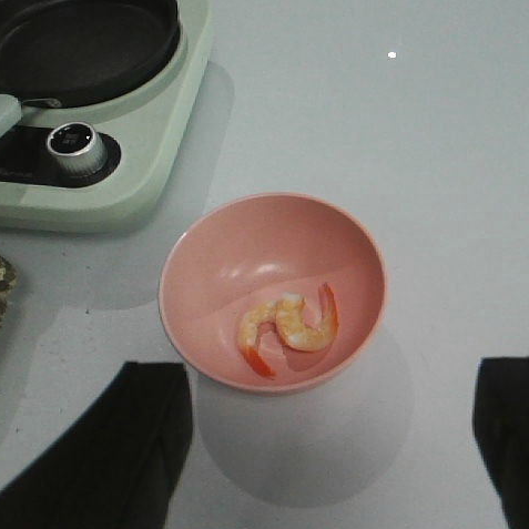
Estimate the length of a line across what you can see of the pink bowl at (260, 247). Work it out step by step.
True size ≈ 13.2 cm
Edges: (159, 293), (385, 293)
Size in the image = 385 - 159 = 226 px
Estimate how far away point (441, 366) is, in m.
0.358
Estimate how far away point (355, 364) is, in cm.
36.0
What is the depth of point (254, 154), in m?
0.459
